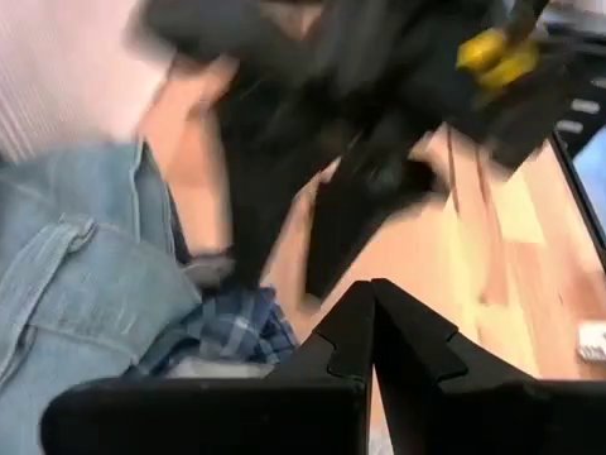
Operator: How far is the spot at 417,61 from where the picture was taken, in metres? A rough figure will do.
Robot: 0.15 m
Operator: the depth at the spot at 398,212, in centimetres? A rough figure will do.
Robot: 20 cm
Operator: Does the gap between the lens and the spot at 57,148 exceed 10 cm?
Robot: yep
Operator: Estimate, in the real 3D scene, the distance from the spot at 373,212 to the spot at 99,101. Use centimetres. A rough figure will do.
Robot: 24 cm
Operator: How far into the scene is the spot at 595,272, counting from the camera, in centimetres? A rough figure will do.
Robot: 36 cm
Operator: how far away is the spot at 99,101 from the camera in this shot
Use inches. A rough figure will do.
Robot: 13 in
